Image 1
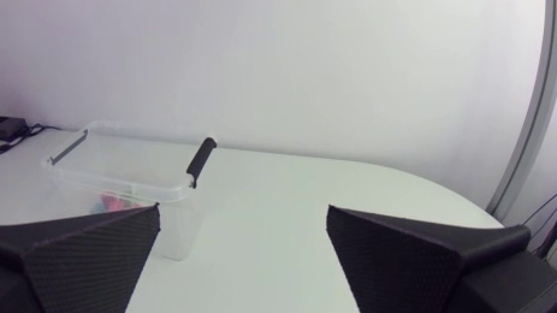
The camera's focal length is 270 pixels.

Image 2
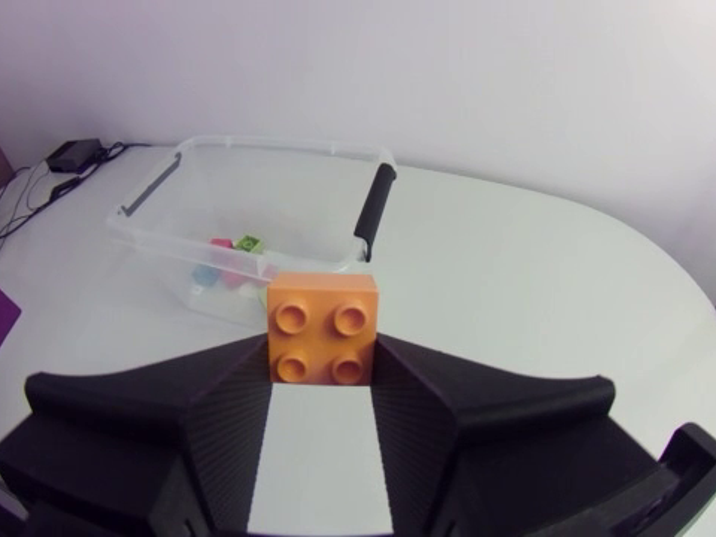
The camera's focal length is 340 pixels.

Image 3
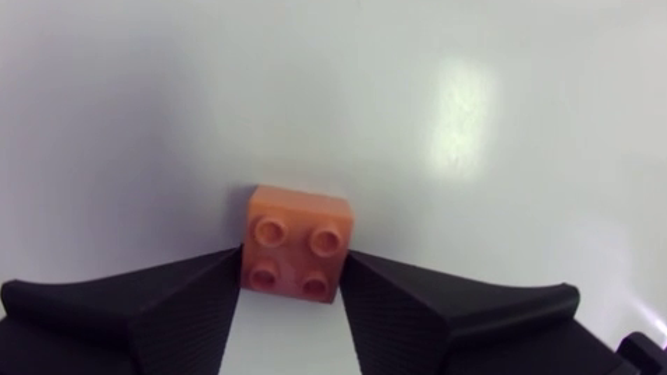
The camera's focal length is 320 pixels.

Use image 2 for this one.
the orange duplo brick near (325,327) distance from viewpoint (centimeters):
9.4
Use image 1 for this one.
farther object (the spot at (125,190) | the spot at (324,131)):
spot at (324,131)
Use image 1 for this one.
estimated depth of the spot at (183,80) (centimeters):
67.6
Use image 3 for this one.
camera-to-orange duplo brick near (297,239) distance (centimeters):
11.5
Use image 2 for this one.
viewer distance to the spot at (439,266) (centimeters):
47.2
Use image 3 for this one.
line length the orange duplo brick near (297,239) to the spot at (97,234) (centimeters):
8.6
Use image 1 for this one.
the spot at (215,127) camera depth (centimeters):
75.0
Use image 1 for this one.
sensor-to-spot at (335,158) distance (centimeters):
78.4
